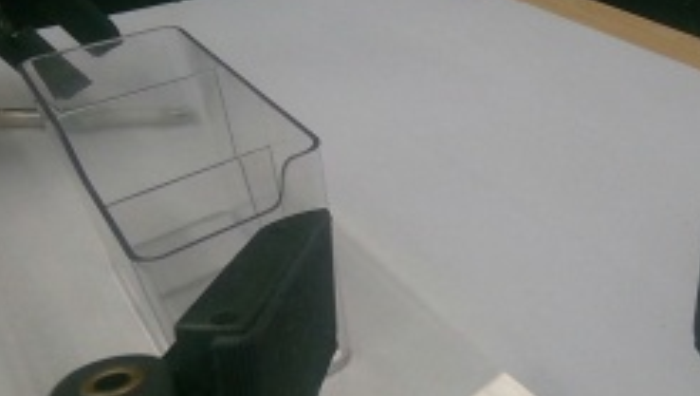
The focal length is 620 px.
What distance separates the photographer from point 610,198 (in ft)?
1.045

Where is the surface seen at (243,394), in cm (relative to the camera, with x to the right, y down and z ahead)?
(-1.1, 2.1, 6.8)

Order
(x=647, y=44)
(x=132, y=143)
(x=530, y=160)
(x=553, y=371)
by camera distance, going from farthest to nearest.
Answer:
(x=647, y=44) → (x=530, y=160) → (x=132, y=143) → (x=553, y=371)

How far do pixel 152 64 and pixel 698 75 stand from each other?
0.363 m

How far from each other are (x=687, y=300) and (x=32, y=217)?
1.077ft

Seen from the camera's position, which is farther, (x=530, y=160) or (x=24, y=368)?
(x=530, y=160)

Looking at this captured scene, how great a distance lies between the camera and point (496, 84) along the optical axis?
1.427 ft

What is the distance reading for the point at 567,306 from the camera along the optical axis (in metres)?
0.261

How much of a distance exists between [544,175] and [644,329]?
11.9cm

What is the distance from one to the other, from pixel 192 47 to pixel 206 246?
0.113 m

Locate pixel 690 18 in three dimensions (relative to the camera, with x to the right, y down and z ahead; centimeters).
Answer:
(110.3, -58.7, 187.4)

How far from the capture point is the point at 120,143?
25.3 centimetres

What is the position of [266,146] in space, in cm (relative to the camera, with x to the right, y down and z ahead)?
(-2.9, -1.8, 23.0)

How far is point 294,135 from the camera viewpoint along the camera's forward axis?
205 mm

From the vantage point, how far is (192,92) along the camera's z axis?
10.00 inches

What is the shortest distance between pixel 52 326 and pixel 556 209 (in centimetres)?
24.1

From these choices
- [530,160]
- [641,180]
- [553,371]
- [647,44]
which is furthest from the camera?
[647,44]

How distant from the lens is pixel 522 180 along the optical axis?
13.30 inches

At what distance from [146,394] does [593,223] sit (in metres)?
0.279

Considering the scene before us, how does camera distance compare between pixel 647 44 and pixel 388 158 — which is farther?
pixel 647 44

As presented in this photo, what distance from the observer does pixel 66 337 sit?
0.915ft

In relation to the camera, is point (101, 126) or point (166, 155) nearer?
point (101, 126)

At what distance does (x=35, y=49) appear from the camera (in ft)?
1.211
